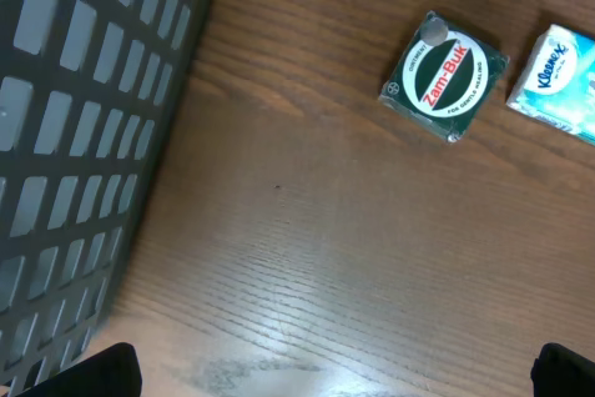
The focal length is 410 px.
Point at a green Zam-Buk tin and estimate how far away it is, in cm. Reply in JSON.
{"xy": [449, 69], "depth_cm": 26.3}
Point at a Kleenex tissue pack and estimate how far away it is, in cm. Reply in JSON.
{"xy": [583, 85], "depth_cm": 25.8}
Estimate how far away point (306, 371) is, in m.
0.32
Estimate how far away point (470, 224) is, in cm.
29.9
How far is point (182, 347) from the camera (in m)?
0.32
